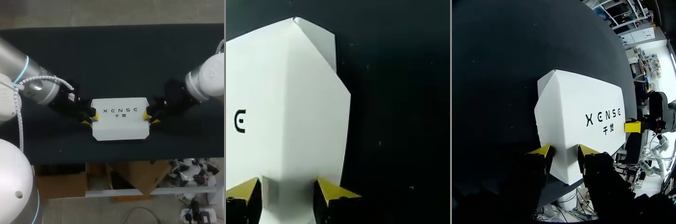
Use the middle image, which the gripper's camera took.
Measured in 3D, the distance from point (x=330, y=126) to the box located at (x=261, y=106) is 4.1 cm.
The box located at (x=261, y=106) is at a depth of 10.5 cm.
The z-distance from the camera to point (x=330, y=126) is 11.8 cm.
The picture puts point (x=309, y=66) at a depth of 10.5 cm.
Point (x=345, y=148) and point (x=380, y=47) sit about 7.0 cm from each other.
Point (x=345, y=148) sits 13.6 cm from the camera.
The distance between the camera and point (x=340, y=170) comes out to 13.2 cm.
